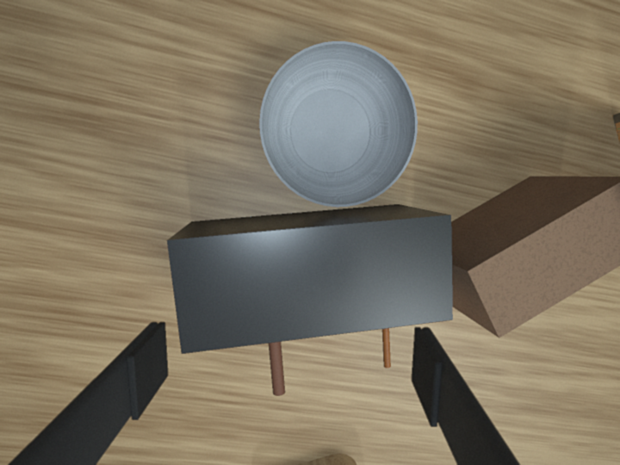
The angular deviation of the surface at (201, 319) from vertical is 90 degrees.
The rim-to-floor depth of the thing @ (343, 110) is 3.2 cm.
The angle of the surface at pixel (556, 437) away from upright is 90 degrees.
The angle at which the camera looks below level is 78 degrees.
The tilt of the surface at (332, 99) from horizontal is 0 degrees.
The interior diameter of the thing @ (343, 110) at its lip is 9.6 cm.
